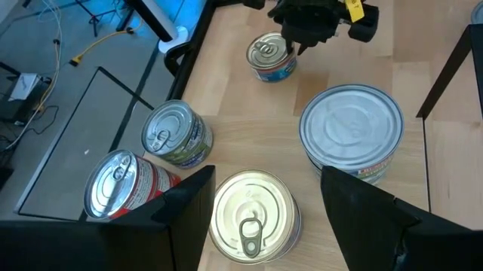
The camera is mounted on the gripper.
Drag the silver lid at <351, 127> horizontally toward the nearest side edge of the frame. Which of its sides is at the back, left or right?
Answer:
Left
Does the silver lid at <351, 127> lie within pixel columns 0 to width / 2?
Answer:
No
